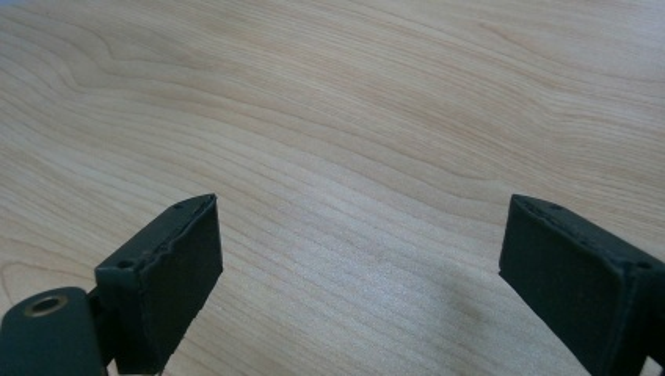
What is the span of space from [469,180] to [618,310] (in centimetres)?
8.8

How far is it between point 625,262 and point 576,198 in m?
0.090

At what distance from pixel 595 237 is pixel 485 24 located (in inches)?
6.29

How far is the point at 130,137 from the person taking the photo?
174 mm

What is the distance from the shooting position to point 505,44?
180 mm

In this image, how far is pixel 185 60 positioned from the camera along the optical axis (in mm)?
197

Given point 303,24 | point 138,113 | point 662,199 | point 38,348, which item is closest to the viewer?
point 38,348

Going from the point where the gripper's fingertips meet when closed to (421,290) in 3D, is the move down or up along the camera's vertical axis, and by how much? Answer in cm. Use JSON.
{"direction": "down", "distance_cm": 3.0}

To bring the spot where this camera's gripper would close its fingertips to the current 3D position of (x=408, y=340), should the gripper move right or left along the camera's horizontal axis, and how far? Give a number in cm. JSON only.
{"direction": "right", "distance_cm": 1.8}

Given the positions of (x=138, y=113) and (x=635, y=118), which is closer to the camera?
(x=635, y=118)

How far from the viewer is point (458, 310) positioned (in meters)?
0.122

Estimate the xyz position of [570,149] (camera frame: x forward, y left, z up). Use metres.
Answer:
(0.148, -0.105, 0.017)

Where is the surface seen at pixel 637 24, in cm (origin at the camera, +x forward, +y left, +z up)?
(17.8, -16.1, 8.7)

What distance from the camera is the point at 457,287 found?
0.412 feet

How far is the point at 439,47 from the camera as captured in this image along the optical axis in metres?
0.183

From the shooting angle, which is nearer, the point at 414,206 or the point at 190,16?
the point at 414,206

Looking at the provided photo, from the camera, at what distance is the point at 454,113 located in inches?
6.38

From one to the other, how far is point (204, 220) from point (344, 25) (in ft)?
0.521

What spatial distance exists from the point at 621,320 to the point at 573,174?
0.328 ft

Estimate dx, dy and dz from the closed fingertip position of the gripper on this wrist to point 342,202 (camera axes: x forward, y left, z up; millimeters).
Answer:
(33, 4, 2)

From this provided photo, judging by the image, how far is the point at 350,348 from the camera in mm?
119

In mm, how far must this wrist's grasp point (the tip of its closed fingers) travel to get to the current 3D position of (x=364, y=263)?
29

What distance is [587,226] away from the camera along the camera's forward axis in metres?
0.074

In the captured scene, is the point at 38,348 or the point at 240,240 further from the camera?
the point at 240,240

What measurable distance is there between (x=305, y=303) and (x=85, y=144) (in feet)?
0.466

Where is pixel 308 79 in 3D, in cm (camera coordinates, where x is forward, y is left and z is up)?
(18.1, 1.2, 5.9)

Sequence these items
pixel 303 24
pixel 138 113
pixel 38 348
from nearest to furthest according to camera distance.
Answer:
pixel 38 348 → pixel 138 113 → pixel 303 24
